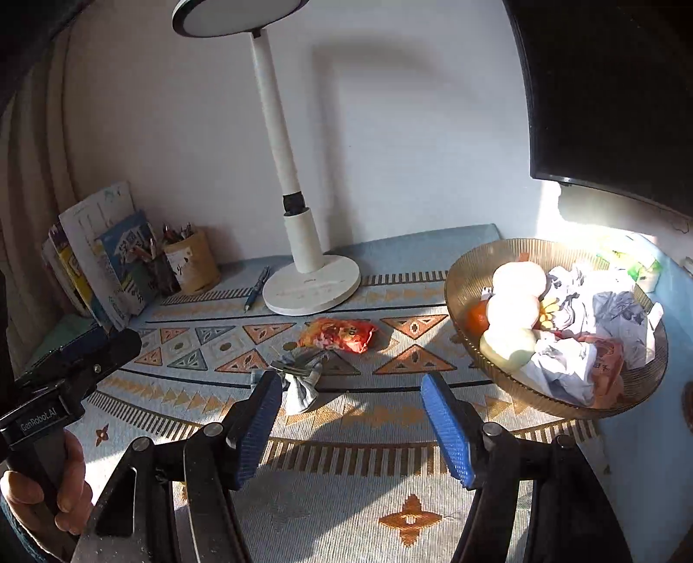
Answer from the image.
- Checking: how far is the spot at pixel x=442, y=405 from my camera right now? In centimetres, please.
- Around 9.2 centimetres.
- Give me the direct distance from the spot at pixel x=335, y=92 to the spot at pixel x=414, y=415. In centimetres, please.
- Around 45.6 centimetres.
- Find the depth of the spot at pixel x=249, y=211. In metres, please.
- Around 0.466 metres.
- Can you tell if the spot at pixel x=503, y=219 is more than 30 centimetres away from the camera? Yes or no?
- Yes.
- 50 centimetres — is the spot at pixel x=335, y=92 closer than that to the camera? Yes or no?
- Yes.
